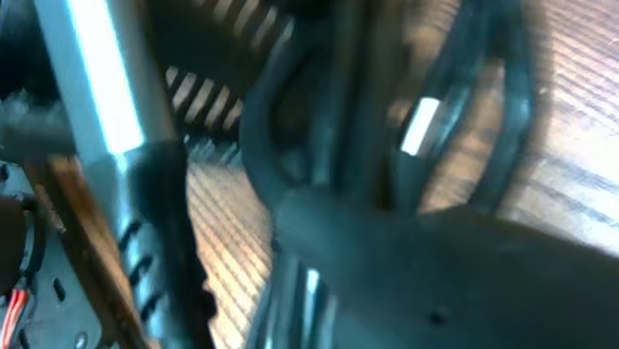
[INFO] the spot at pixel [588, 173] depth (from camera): 0.17 metres.
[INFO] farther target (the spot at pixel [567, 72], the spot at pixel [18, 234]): The spot at pixel [18, 234].
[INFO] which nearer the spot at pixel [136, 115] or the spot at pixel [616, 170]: The spot at pixel [136, 115].
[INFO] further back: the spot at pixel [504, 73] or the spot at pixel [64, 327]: The spot at pixel [64, 327].
